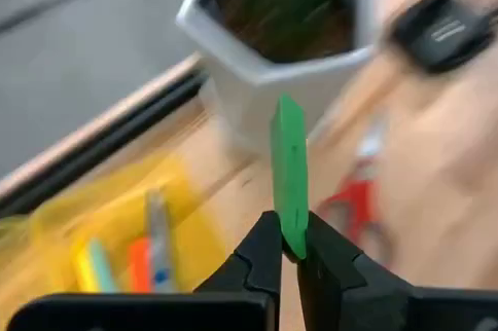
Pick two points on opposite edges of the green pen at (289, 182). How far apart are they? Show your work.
Real size ≈ 4.5 cm
Opposite edges: (287, 95), (291, 252)
Apparent size = √((291 - 287)² + (252 - 95)²) = 157 px
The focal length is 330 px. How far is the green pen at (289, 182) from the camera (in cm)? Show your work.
Depth = focal length × real size / apparent size = 330 × 4.5 / 157 = 9.5 cm
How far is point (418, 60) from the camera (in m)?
0.404
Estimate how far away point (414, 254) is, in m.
0.312
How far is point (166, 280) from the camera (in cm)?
27.1
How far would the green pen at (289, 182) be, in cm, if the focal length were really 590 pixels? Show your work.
Depth = focal length × real size / apparent size = 590 × 4.5 / 157 = 16.9 cm
